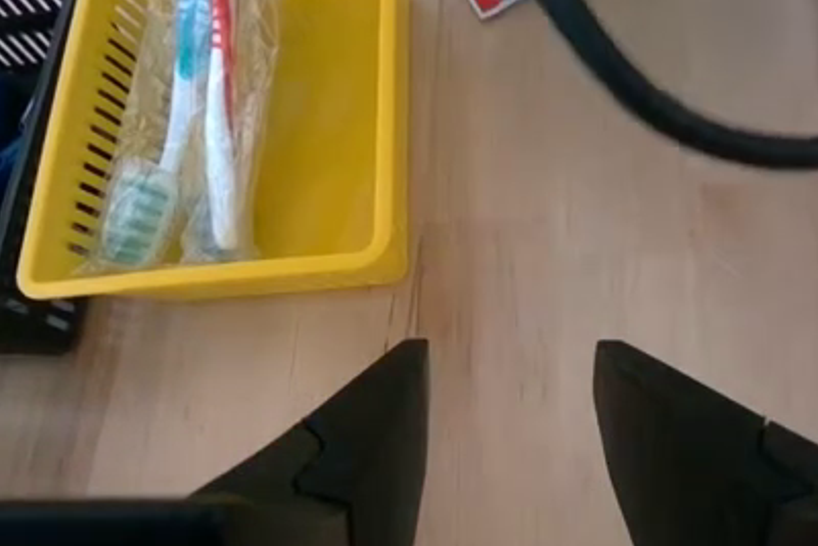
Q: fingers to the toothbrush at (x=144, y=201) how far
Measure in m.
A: 0.154 m.
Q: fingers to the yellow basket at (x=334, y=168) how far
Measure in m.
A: 0.156 m.
